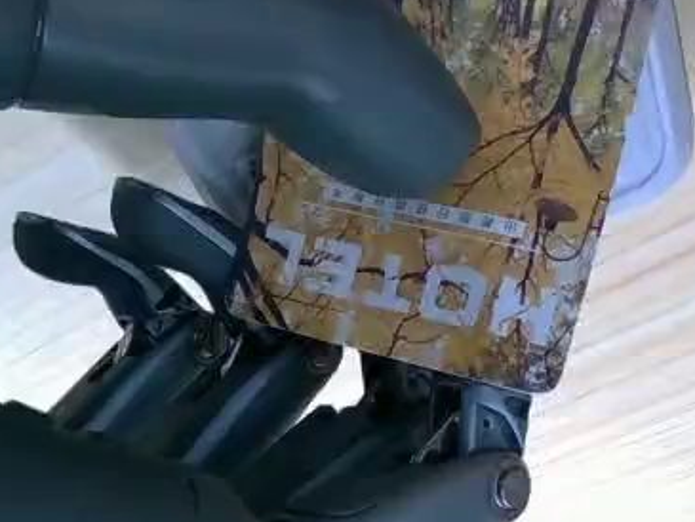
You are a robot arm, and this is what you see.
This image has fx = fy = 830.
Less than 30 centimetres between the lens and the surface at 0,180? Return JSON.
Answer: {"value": true}
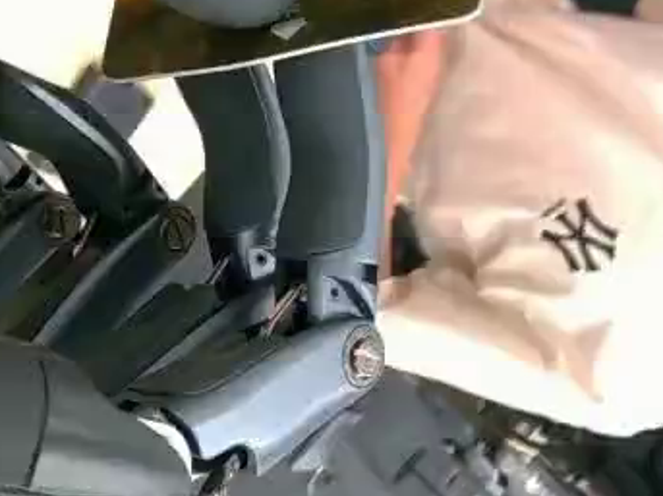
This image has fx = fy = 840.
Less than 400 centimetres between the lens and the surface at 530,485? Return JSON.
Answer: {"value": true}
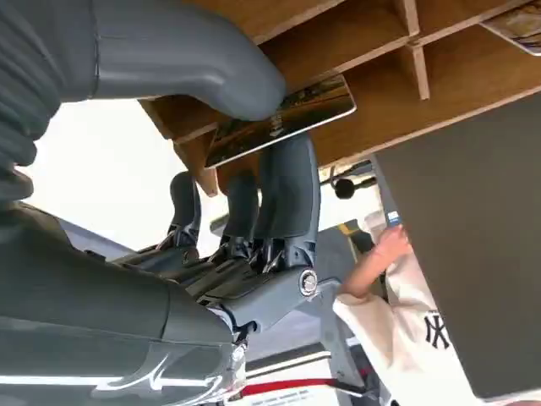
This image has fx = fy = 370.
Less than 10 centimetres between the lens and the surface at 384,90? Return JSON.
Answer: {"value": false}
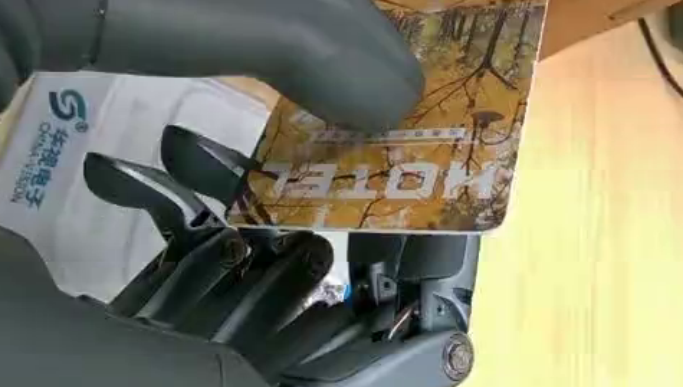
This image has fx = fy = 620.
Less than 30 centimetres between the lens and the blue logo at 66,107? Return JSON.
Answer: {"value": true}
